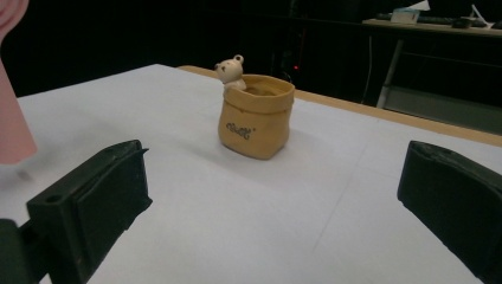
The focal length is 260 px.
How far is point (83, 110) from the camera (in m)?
0.39
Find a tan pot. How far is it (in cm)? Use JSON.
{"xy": [253, 127], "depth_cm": 27.3}
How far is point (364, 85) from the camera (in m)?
1.64
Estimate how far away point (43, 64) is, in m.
1.02
